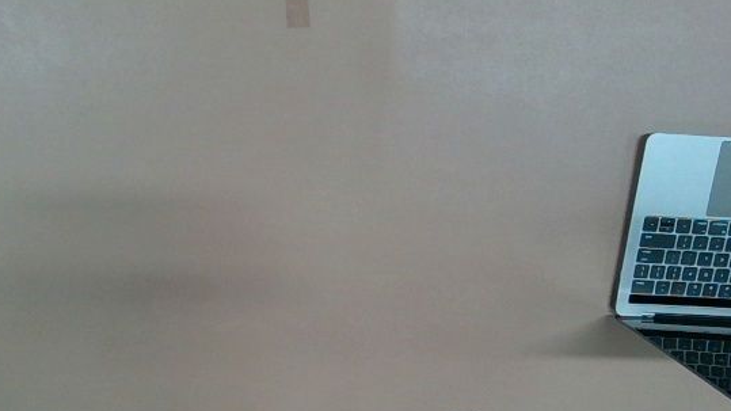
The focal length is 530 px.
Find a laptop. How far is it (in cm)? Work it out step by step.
Position in the image: (689, 277)
Edge pixels: (688, 134), (688, 368)
Span in pixels = 368 − 134 = 234 px
True span ≈ 24.7 cm
Distance from the camera = focal length × true span ÷ span in pixels = 530 × 24.7 ÷ 234 = 55.9 cm
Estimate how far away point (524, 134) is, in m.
0.563
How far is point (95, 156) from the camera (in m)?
0.562
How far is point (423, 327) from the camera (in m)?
0.611
